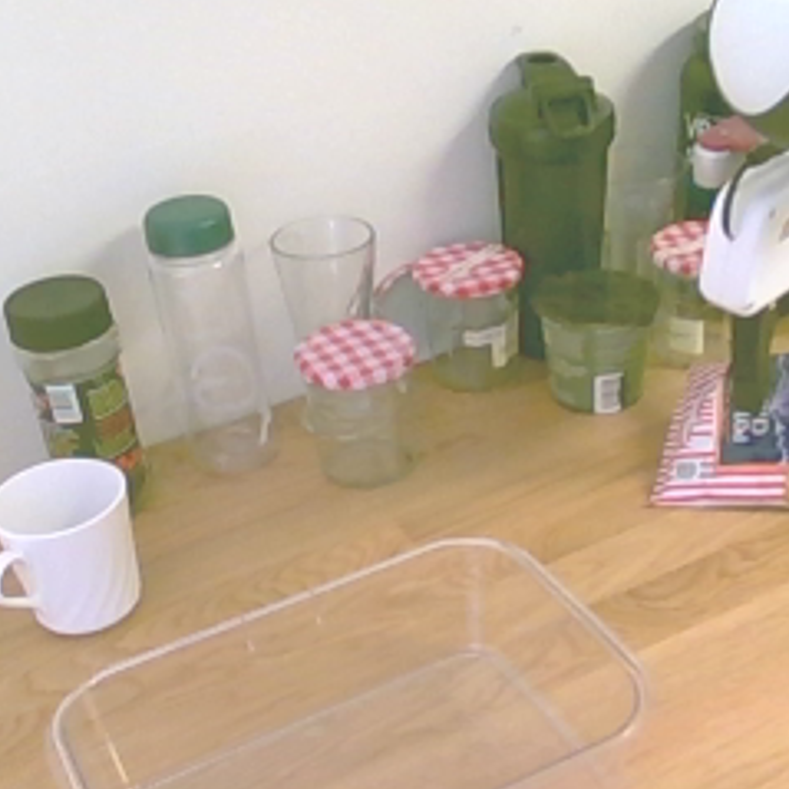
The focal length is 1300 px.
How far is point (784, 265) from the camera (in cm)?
76.4
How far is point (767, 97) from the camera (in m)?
0.606
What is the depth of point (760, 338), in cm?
80.6
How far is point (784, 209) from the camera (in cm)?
73.5
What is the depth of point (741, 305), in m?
0.753
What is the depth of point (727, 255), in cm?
74.3
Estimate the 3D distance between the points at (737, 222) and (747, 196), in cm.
1.5
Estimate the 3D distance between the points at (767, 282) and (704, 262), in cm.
3.9
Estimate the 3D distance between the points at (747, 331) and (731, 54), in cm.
22.7
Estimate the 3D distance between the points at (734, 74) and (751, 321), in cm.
21.2
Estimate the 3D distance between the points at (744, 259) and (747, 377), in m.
0.118
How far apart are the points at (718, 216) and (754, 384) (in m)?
0.136
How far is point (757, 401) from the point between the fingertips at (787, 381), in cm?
5.0
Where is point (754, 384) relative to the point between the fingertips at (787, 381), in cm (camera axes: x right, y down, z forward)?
-3.3, 0.7, -4.5
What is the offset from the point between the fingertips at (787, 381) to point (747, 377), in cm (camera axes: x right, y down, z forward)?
-3.7, 0.3, -4.4
